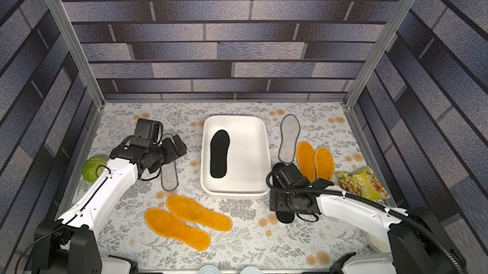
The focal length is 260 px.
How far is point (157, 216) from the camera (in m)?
0.885
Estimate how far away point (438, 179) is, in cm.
78.1
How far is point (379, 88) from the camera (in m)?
1.071
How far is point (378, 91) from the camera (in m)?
1.071
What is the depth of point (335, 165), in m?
1.017
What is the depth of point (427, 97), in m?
0.818
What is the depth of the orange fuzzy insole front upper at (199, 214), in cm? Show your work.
Physical size ≈ 23.8 cm
Edge pixels: (167, 202), (231, 227)
Size in pixels = √((231 - 167)² + (227 - 202)²) = 69 px
Distance = focal length × physical size / size in pixels = 260 × 23.8 / 69 = 89.7 cm
